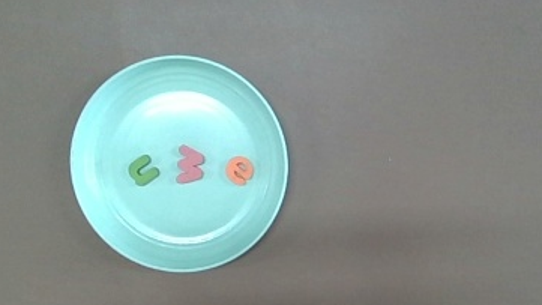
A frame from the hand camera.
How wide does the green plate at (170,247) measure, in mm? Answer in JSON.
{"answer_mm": 200}
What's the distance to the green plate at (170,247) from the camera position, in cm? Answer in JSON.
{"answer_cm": 55.4}
